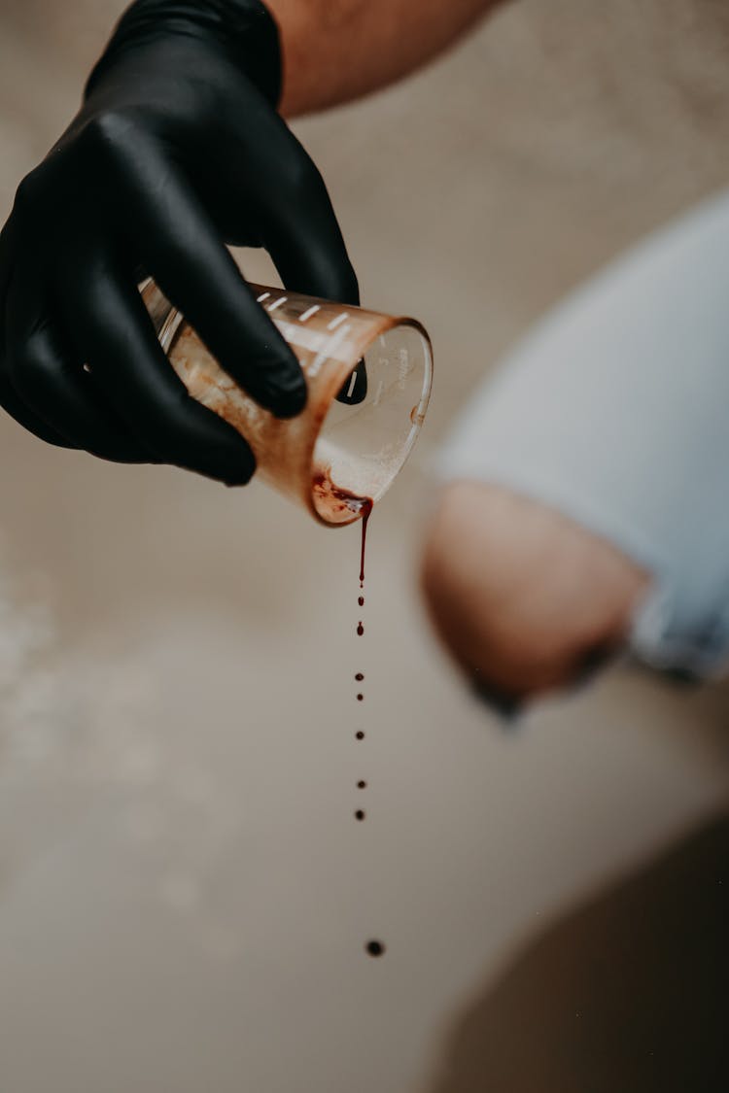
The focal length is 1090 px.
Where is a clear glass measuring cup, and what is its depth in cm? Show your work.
Pixel: (327, 426)
Endpoints: (143, 298), (412, 445)
Apparent span = sqrt((412 - 143)**2 + (445 - 298)**2) = 307 px
Physical span ~ 8.8 cm
Depth = focal length * physical span / apparent span = 1090 * 8.8 / 307 = 31.2 cm
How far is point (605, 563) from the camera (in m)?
0.35
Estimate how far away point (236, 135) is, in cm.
32.6
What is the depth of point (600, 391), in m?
0.35
